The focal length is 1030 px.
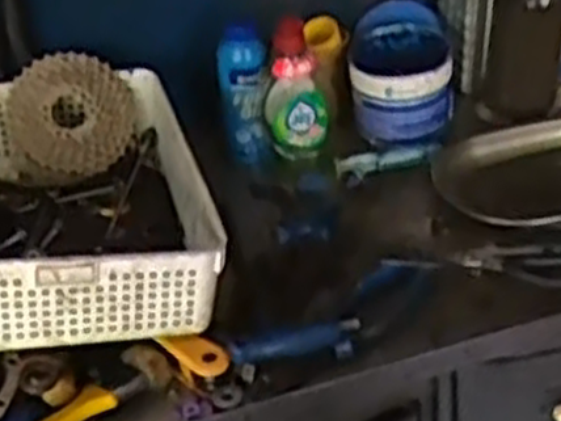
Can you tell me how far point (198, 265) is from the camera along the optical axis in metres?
0.756

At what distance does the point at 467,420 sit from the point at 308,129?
31.4 cm

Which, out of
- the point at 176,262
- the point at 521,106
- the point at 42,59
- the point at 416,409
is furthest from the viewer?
the point at 521,106

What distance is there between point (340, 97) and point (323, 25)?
0.076m

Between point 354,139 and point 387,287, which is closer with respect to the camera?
point 387,287

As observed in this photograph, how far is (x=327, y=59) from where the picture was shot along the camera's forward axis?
1027 mm

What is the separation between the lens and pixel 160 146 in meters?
0.980

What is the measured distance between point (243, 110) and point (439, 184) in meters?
0.207

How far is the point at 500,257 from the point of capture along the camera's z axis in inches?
34.14

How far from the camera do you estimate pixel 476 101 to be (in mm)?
1097

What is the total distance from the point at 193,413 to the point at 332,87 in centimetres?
38.7

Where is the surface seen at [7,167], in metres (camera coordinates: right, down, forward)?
(-0.267, -0.042, 0.998)

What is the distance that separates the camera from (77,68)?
98.3cm

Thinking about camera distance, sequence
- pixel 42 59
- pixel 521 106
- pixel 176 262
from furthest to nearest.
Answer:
pixel 521 106
pixel 42 59
pixel 176 262

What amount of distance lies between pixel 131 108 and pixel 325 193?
0.207 metres

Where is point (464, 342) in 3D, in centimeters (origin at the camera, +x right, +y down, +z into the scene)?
(14.2, 10.2, 79.6)

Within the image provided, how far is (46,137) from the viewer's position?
0.963 meters

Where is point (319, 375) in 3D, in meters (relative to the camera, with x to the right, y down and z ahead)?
(0.030, 0.130, 0.809)

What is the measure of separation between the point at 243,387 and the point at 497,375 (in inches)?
8.57

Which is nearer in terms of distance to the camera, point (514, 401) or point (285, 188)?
point (514, 401)

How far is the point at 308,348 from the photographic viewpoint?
79.1cm

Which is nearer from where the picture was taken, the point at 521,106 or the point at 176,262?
the point at 176,262

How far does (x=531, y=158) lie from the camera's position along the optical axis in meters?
1.021
